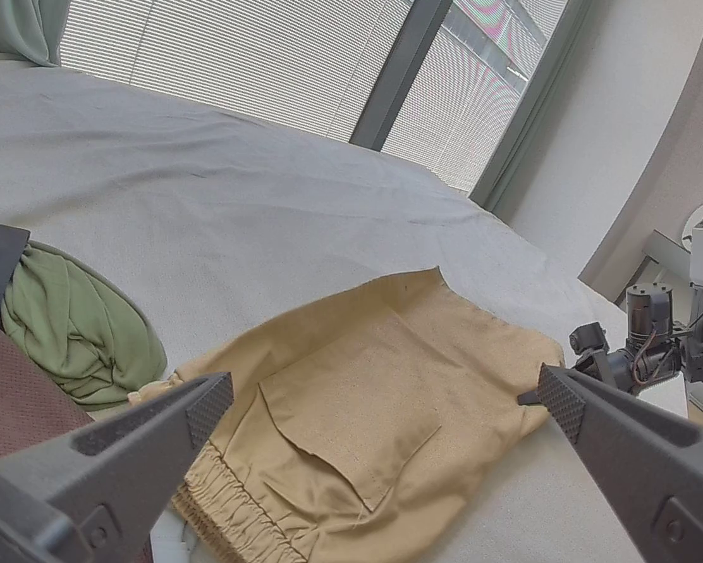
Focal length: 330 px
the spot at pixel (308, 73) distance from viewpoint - 44.8 inches
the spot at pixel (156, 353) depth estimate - 9.1 inches
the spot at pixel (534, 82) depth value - 62.4 inches
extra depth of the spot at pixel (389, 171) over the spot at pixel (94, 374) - 37.7 inches
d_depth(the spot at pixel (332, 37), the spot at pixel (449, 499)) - 33.3 inches
